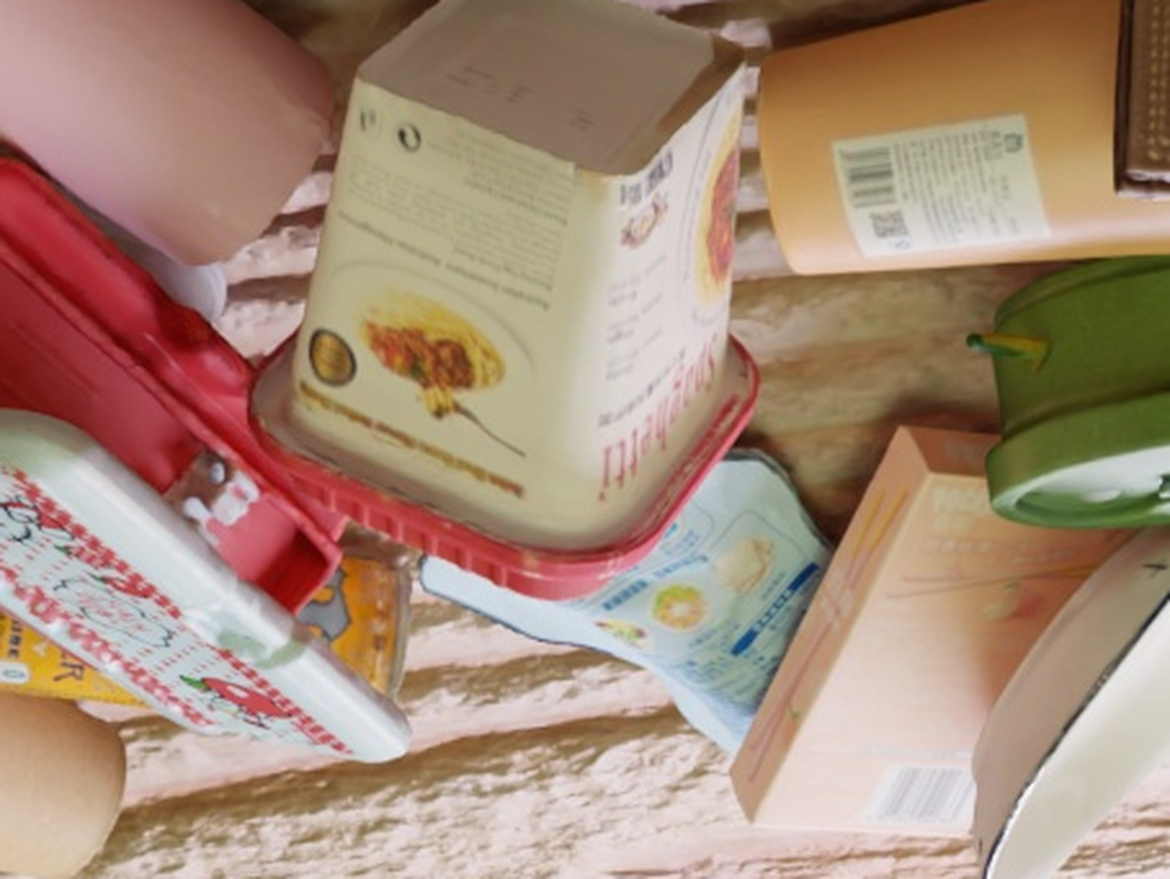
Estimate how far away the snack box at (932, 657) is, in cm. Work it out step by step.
Endpoints: (987, 437), (768, 829)
True size ~ 14.5 cm
Apparent size = sqrt((987 - 768)**2 + (829 - 437)**2) = 449 px
Focal length ~ 2360 px
Depth = focal length * true size / apparent size = 2360 * 14.5 / 449 = 76.2 cm
